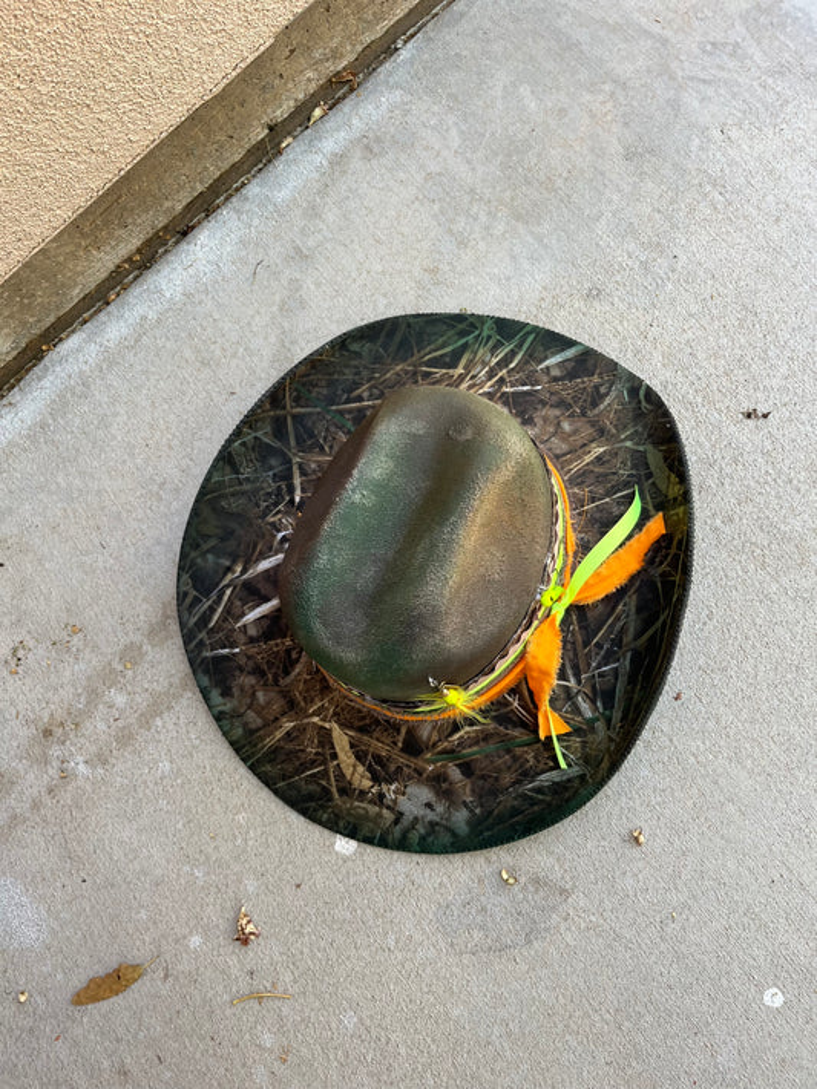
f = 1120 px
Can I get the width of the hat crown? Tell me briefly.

Maybe 14 centimeters.

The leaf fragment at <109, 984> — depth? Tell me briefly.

Maybe 88 centimeters.

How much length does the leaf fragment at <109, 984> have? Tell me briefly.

Probably 8 centimeters.

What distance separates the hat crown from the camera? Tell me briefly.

63 centimeters or so.

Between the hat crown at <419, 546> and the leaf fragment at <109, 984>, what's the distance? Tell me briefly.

Close to 49 centimeters.

